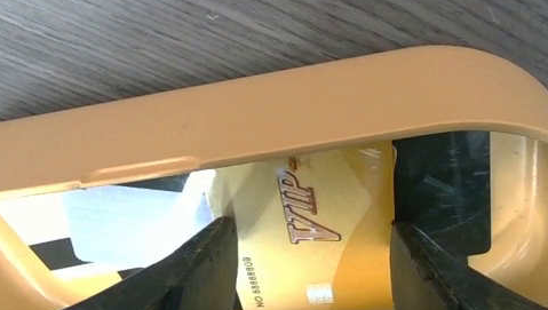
Out of the spot at pixel (x=152, y=309) and the spot at pixel (x=156, y=183), which one is the farther away? Reply in plain English.
Comparing the spot at pixel (x=152, y=309) with the spot at pixel (x=156, y=183), the object at greater depth is the spot at pixel (x=156, y=183).
Out of the spot at pixel (x=157, y=24) and the spot at pixel (x=286, y=279), which one is the farther away? Reply in plain English.
Comparing the spot at pixel (x=157, y=24) with the spot at pixel (x=286, y=279), the object at greater depth is the spot at pixel (x=286, y=279).
Out of the spot at pixel (x=427, y=214) and the spot at pixel (x=532, y=14), which one is the farther away? Reply in plain English.
Comparing the spot at pixel (x=427, y=214) with the spot at pixel (x=532, y=14), the object at greater depth is the spot at pixel (x=427, y=214).
What's the camera's distance to the spot at pixel (x=179, y=148)? Reply in plain English.
The depth of the spot at pixel (x=179, y=148) is 10.1 cm.
Calculate the distance from the spot at pixel (x=152, y=309) to the spot at pixel (x=179, y=148). Reply in plain English.
Taking depth into account, the spot at pixel (x=152, y=309) and the spot at pixel (x=179, y=148) are 3.3 cm apart.
